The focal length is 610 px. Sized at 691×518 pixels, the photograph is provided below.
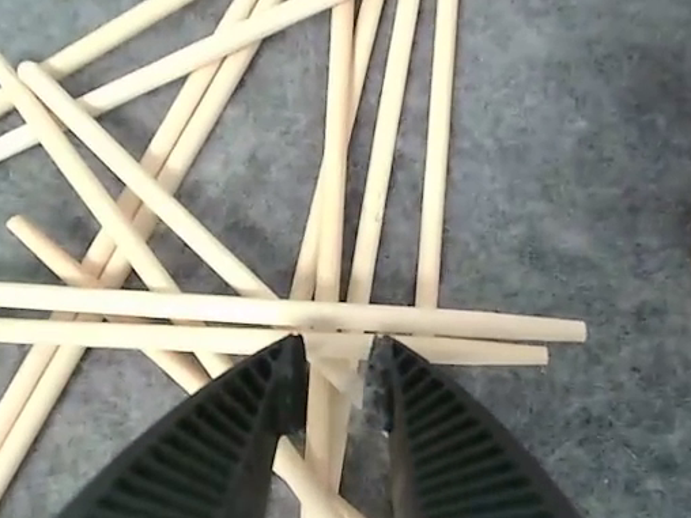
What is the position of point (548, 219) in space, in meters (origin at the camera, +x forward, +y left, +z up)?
(0.160, -0.053, 0.010)

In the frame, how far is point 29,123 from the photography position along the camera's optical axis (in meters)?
0.160

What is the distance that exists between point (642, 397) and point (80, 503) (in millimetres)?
132

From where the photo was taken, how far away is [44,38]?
0.167m

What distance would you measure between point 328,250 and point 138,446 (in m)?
0.071

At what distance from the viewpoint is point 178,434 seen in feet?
0.326

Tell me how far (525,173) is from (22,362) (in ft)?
0.453

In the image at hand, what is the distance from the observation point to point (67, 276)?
153 millimetres

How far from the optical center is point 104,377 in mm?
156

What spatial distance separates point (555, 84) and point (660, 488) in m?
0.107

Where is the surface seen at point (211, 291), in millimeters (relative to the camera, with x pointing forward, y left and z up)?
(160, 35, -8)

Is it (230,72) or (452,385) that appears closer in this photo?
(452,385)

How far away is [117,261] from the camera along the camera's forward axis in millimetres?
157

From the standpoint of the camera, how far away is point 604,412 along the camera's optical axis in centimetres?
15.5

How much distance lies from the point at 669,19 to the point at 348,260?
0.356ft

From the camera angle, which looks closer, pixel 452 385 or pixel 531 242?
pixel 452 385

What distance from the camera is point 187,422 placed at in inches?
4.02

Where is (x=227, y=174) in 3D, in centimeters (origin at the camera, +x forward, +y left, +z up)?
(16.2, 3.1, 2.2)

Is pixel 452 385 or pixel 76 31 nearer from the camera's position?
pixel 452 385

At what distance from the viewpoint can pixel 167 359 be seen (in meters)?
0.154

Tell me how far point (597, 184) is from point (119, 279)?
12.7 centimetres
